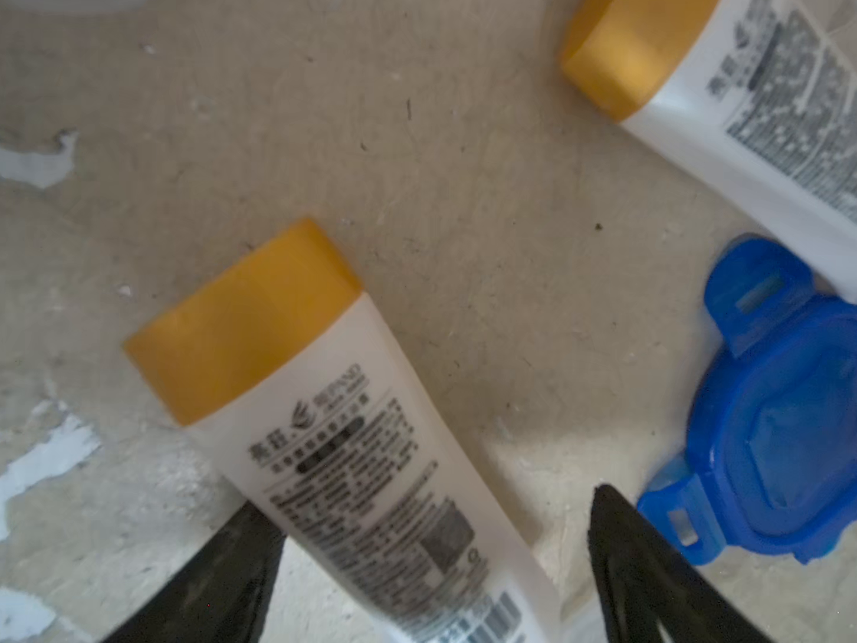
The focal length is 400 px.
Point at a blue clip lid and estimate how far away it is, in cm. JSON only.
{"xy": [795, 423], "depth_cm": 13.2}
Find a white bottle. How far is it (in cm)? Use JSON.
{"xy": [697, 51], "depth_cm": 7.9}
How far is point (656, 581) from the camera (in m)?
0.07
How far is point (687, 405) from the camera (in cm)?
12.8
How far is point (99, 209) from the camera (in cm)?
8.0
